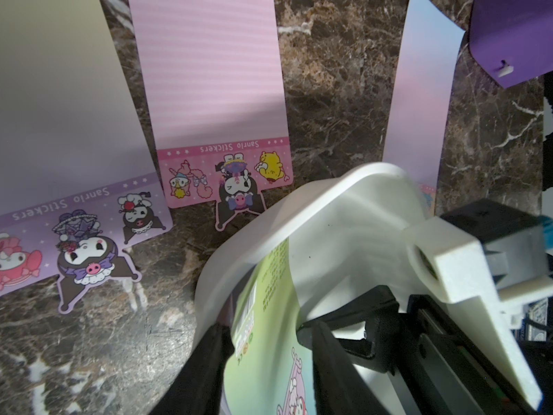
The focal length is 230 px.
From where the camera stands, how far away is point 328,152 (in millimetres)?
199

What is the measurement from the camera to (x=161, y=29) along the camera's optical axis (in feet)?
0.432

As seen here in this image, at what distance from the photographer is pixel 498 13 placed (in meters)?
0.263

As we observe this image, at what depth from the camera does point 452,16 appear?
10.51 inches

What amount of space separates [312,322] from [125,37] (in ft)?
0.699

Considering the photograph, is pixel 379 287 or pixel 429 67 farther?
pixel 429 67

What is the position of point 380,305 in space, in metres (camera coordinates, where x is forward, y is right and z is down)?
(0.169, 0.072, 0.064)

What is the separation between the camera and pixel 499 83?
0.322m

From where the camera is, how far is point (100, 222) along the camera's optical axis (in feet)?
0.413

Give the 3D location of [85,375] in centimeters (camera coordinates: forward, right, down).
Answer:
(12.9, -11.0, 9.0)

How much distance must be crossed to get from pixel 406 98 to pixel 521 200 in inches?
12.07

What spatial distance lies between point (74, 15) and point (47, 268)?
0.125 meters

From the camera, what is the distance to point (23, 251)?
0.111 metres

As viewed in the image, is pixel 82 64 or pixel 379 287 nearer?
pixel 82 64

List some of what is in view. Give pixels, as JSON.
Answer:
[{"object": "sheet", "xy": [268, 287]}]

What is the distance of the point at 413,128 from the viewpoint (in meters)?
0.250

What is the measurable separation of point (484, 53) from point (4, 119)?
43.5cm

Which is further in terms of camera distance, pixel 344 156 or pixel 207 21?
pixel 344 156
